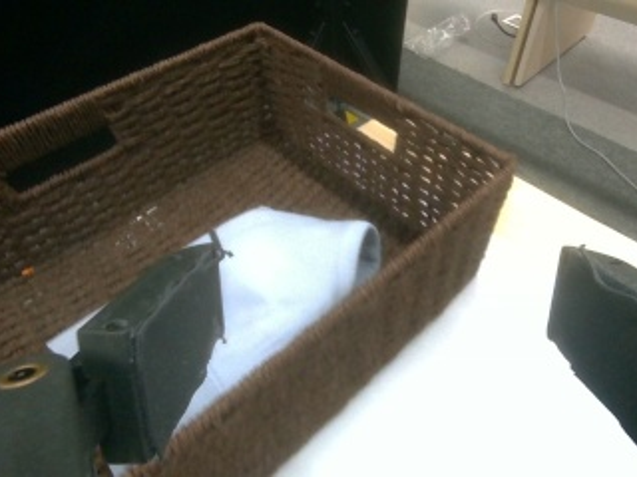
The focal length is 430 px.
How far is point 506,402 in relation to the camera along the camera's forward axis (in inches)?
11.07

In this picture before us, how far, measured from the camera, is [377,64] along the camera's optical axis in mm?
1376

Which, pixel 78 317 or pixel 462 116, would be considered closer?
pixel 78 317

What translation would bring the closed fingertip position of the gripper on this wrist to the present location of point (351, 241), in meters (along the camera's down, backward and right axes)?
(-0.005, -0.172, 0.006)

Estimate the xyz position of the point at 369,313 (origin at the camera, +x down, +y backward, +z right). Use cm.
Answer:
(3.8, -21.9, 2.6)

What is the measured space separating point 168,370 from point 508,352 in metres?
0.28

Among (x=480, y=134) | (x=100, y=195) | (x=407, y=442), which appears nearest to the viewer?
(x=407, y=442)

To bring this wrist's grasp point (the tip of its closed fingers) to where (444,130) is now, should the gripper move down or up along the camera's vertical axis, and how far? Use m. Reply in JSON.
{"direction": "up", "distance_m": 0.079}

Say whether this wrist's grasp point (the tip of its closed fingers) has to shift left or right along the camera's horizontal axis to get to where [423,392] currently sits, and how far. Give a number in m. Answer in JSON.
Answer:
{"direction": "right", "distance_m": 0.055}

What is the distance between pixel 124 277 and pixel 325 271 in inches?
7.38

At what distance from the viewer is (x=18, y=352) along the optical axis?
331 mm

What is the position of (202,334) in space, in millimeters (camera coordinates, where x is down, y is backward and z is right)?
(20, -89, -23)

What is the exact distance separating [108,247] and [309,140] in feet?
0.67

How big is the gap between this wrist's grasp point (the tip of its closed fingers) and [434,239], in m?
0.12

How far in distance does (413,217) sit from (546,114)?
1.40 m

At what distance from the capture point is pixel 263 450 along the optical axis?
0.750ft

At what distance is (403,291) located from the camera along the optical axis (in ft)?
0.77

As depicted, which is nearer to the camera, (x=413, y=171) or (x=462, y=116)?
(x=413, y=171)

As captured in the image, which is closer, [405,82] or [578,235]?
[578,235]

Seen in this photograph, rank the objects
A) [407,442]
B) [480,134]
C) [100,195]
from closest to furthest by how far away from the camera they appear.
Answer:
1. [407,442]
2. [100,195]
3. [480,134]

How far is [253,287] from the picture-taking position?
27.9cm

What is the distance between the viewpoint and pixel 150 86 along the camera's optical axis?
34.6 cm

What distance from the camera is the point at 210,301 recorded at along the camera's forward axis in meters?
0.09

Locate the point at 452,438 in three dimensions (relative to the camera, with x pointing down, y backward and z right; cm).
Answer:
(12.9, -27.2, 8.6)

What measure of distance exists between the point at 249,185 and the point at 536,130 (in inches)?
52.80

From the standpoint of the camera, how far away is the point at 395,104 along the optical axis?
30.2cm

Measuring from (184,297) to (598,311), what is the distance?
0.256 ft
